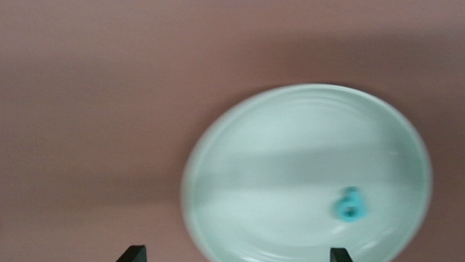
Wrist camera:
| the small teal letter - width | 2.9 centimetres |
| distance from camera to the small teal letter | 28.1 centimetres |
